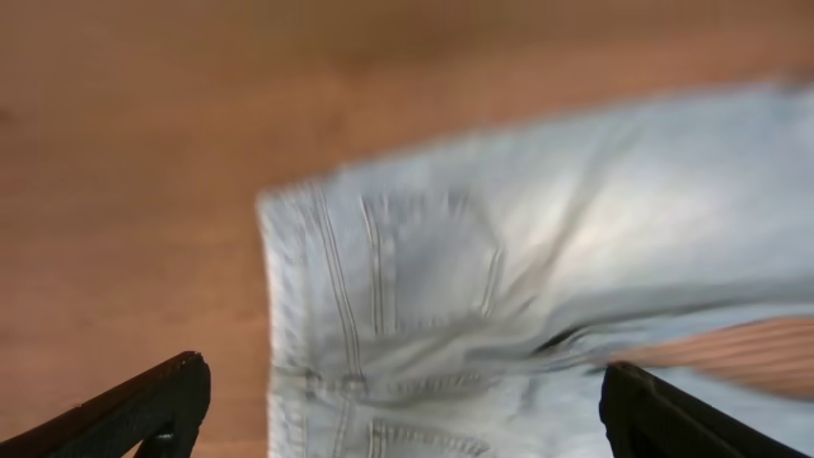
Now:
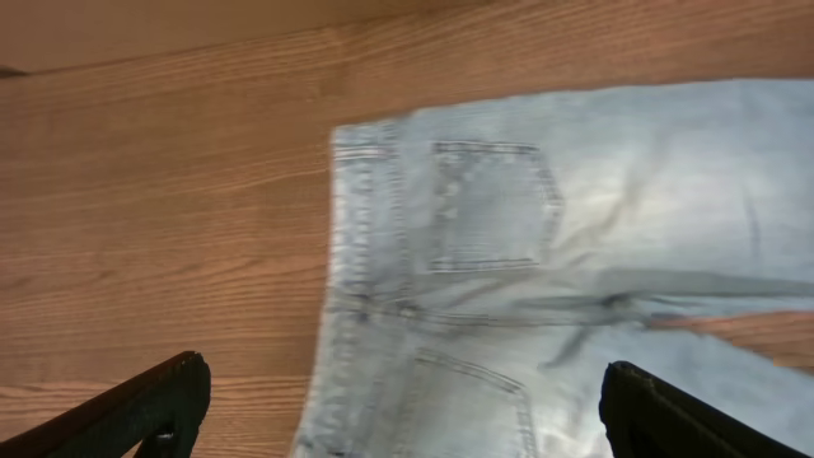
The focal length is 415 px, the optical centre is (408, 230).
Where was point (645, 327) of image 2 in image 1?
hidden
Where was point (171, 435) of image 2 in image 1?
on the gripper
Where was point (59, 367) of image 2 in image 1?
[29, 425]
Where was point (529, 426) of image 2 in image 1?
out of view
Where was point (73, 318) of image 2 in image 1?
[47, 372]
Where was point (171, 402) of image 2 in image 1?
on the gripper
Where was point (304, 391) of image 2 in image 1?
out of view
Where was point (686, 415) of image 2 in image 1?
on the gripper
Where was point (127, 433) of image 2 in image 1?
on the gripper
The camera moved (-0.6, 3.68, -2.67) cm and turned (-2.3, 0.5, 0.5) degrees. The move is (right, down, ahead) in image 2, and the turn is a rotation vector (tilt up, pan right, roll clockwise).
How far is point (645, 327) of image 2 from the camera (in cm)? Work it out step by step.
In image 1: hidden, so can't triangulate
Depth ≈ 38.3 cm
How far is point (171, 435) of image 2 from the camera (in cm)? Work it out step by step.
In image 1: it moves with the camera, so can't triangulate
Depth ≈ 8.3 cm
